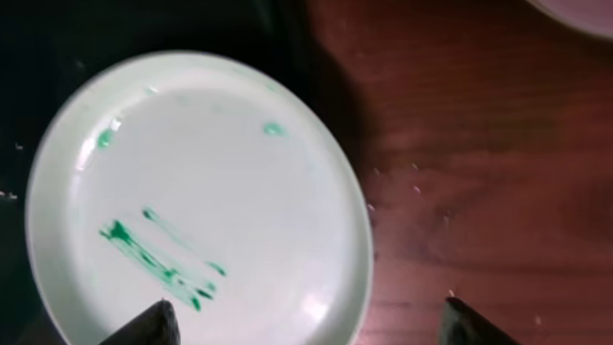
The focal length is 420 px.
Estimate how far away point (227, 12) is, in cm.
21.5
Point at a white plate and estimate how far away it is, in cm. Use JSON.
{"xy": [196, 203], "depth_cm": 21.8}
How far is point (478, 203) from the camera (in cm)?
22.6
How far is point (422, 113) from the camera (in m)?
0.22
